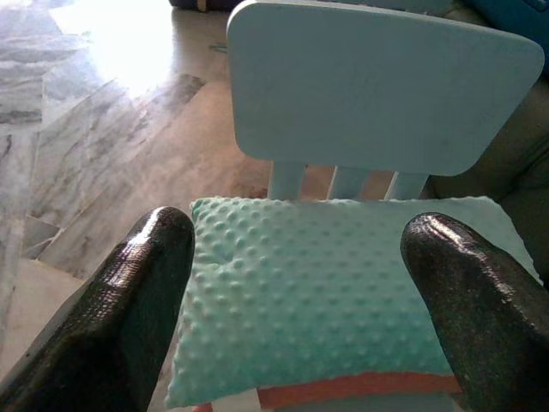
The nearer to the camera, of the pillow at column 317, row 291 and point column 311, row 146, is the pillow at column 317, row 291.
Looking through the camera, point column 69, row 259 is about 87 cm away.
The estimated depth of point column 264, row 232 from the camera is 42 cm.
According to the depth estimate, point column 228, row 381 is 35 cm from the camera.
